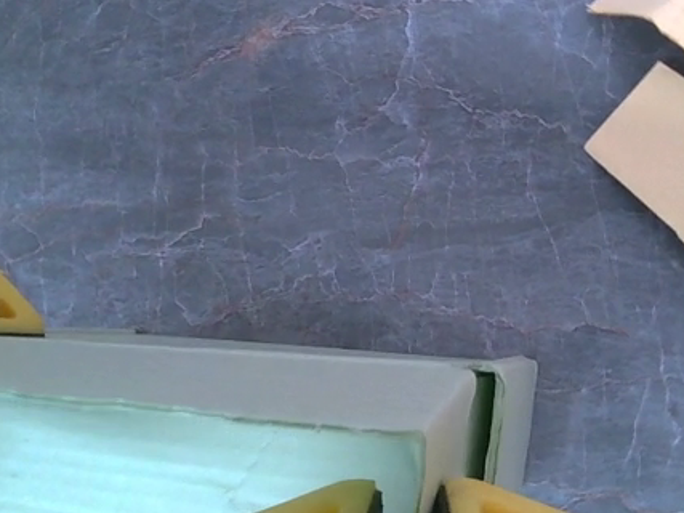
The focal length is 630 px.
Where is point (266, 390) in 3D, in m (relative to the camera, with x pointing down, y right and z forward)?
(0.022, -0.012, 0.105)

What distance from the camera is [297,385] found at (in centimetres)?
10.5

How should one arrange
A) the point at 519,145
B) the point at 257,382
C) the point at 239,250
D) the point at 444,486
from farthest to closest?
the point at 239,250 > the point at 519,145 > the point at 257,382 > the point at 444,486

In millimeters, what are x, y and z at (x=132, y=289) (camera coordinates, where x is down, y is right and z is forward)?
(13, -82, 255)

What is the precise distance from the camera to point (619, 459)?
0.18m

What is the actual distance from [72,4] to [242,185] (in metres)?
0.12

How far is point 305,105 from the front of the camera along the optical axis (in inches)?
9.47

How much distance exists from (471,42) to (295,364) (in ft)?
0.51

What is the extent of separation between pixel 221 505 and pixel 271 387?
0.078ft

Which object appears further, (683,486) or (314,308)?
(314,308)

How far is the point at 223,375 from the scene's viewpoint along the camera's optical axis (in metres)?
0.11

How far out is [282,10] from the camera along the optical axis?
0.823 ft

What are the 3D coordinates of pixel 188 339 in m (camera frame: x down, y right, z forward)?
(0.029, -0.053, 0.222)

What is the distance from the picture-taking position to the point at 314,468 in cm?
9.6

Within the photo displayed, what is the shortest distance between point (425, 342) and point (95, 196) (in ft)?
0.50

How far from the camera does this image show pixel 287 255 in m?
0.23

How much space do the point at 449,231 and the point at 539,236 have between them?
30mm

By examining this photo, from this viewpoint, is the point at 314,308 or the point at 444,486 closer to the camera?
the point at 444,486

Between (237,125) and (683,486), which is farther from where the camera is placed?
(237,125)

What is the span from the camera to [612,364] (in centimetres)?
18.8

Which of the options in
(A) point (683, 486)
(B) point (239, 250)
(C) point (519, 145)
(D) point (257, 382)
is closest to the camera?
(D) point (257, 382)

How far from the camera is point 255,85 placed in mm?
250

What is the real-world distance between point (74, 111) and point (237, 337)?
0.13 metres
